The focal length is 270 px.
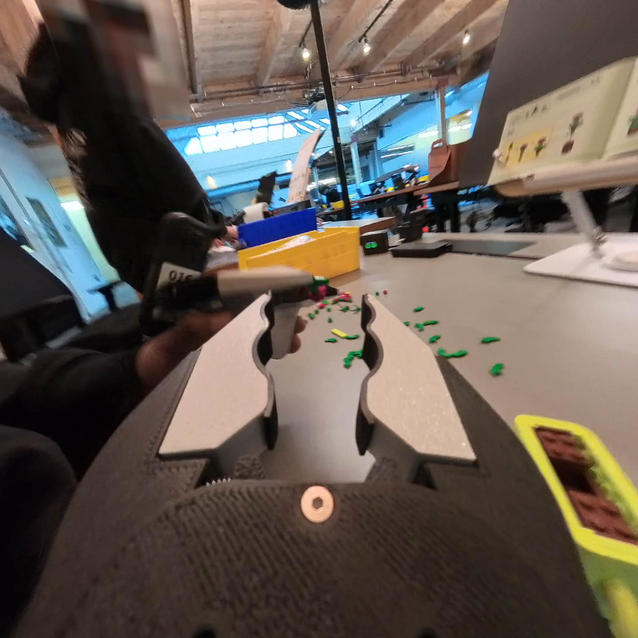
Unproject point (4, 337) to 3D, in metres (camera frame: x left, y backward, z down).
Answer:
(1.193, -1.015, 0.071)

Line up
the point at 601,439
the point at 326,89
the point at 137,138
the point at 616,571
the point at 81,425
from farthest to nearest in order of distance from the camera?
1. the point at 326,89
2. the point at 137,138
3. the point at 81,425
4. the point at 601,439
5. the point at 616,571

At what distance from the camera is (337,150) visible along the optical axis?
1.65 metres

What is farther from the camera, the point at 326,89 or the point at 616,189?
the point at 616,189

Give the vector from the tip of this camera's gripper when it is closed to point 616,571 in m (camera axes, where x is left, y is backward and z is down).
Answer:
(-0.104, 0.059, 0.103)

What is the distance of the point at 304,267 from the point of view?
2.062 feet

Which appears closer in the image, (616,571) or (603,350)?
(616,571)

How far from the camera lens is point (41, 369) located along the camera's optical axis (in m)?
0.24

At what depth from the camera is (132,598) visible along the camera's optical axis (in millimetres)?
39

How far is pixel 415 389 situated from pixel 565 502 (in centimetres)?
9.2

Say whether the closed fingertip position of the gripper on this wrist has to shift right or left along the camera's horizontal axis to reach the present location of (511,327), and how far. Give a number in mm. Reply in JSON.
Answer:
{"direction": "right", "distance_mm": 219}

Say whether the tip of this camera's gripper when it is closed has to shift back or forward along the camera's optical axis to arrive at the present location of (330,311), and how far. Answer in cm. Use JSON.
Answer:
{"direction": "forward", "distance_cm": 31.5}

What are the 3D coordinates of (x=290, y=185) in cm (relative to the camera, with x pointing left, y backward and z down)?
(16.8, -160.2, -79.8)

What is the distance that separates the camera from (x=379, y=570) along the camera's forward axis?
1.66 inches

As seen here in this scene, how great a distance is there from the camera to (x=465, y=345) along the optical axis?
0.962ft

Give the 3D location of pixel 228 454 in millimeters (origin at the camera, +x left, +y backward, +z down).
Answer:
(22, -64, 32)

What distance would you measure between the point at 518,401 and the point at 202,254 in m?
0.31

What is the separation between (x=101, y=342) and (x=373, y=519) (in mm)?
1378

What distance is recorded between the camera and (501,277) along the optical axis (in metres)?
0.44

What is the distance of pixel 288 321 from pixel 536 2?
589mm

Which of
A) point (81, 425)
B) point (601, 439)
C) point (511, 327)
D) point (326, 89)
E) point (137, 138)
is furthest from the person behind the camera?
point (326, 89)

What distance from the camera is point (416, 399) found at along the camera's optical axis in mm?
75

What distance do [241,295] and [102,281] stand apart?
611.4cm

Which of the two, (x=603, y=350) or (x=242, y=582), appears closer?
(x=242, y=582)

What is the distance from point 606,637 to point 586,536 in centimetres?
8.4

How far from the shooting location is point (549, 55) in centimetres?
36.5

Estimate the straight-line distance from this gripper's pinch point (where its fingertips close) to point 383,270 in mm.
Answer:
509
